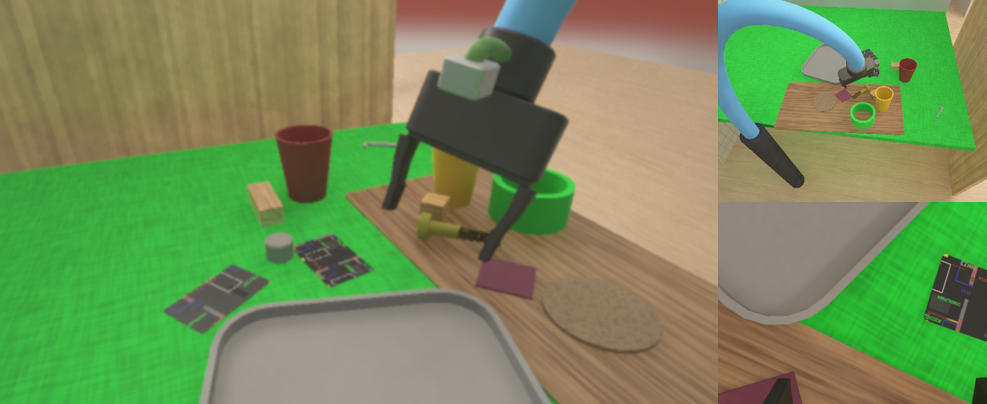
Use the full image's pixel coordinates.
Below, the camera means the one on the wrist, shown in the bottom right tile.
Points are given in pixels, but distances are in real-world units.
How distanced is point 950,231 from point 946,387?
12.0 cm

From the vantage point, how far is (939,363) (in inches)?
7.83

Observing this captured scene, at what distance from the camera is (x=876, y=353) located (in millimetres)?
194

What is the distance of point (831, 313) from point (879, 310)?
3.5cm

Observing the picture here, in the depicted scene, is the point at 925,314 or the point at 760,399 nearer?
the point at 760,399

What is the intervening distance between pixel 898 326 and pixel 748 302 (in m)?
0.106

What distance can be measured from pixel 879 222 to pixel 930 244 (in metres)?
0.044

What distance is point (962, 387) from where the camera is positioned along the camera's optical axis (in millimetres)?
200

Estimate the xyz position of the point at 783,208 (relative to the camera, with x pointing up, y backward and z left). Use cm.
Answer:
(6.5, -18.6, 4.7)

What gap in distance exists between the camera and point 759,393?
0.178 metres

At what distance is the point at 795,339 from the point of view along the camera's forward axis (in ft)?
0.607

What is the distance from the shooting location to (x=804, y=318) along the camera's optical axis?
0.564 feet

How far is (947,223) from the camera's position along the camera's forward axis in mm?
206

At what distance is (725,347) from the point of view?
179mm

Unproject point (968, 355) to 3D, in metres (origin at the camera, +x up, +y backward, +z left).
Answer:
(-0.040, -0.202, -0.089)
